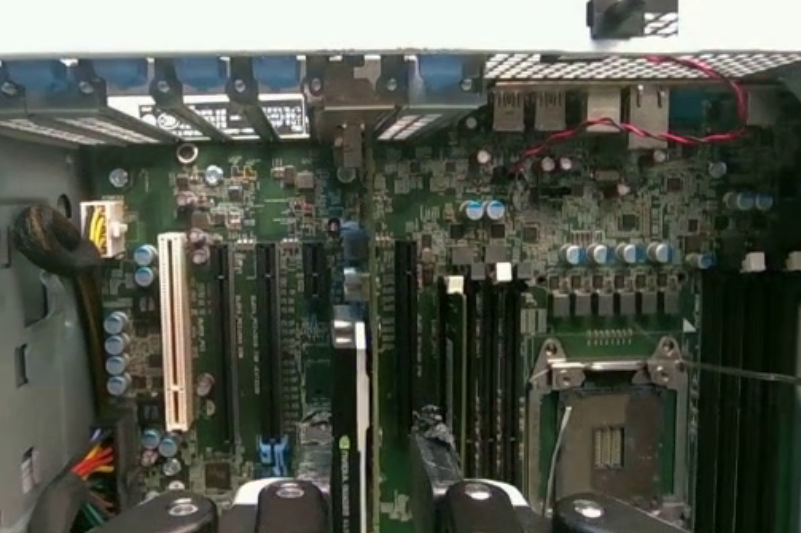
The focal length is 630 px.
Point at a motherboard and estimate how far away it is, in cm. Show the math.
Location: (480, 284)
Edges: (128, 401), (701, 312)
Apparent size = sqrt((701 - 128)**2 + (401 - 312)**2) = 580 px
Real size ~ 27.1 cm
Distance = focal length * real size / apparent size = 630 * 27.1 / 580 = 29.4 cm
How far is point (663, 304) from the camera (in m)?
0.288
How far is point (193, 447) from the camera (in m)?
0.289
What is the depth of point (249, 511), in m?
0.102
